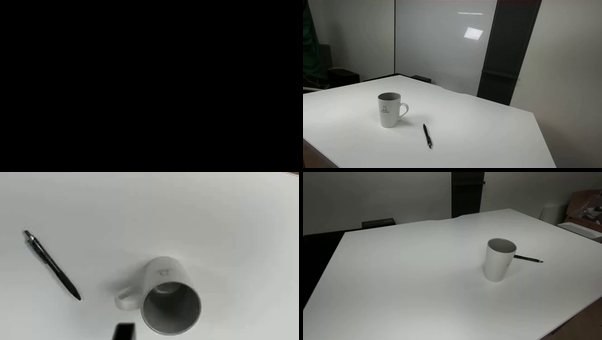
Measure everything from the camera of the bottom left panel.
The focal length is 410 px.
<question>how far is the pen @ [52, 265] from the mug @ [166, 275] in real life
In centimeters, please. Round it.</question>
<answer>The distance is about 20 cm.</answer>
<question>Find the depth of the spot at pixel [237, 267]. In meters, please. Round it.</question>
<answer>Approximately 0.68 m.</answer>
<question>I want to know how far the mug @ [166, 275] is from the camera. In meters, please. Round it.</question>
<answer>About 0.57 m from the camera.</answer>
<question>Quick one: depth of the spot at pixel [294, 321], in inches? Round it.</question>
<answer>Approximately 28 in.</answer>
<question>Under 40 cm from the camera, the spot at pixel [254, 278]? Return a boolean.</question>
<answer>false</answer>
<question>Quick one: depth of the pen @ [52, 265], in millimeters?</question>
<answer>Around 660 mm.</answer>
